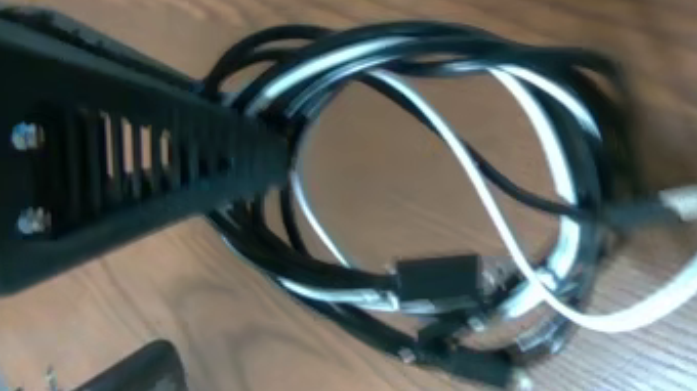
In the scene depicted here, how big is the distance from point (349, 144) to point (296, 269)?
0.656ft

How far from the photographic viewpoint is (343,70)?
0.178 meters

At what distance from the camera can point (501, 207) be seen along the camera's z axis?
312mm

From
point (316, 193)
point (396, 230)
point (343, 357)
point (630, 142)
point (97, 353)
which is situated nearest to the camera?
point (630, 142)

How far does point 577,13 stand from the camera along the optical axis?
0.288m

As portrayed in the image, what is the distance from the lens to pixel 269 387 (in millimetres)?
443

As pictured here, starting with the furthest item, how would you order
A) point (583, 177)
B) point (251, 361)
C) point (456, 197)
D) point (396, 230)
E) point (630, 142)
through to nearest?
point (251, 361) > point (396, 230) > point (456, 197) > point (630, 142) > point (583, 177)

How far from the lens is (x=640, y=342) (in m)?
0.257

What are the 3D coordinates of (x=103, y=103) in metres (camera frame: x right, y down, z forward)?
(-0.058, -0.022, 0.169)

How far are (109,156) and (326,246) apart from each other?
0.787 ft

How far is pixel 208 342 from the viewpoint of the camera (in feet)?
1.649

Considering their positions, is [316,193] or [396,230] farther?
[316,193]

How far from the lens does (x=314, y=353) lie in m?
0.411

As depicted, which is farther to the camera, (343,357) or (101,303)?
(101,303)

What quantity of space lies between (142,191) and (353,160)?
0.728 ft

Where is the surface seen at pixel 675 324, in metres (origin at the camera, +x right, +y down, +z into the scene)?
(0.127, 0.051, 0.246)

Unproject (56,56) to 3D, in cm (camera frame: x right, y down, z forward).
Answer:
(-6.7, -3.2, 16.3)

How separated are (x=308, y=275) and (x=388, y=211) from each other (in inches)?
6.62

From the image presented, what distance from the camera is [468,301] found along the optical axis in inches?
8.06

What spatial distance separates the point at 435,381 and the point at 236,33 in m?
0.302

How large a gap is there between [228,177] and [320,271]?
44mm

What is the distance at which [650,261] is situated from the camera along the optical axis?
256mm

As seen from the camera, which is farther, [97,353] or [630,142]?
[97,353]
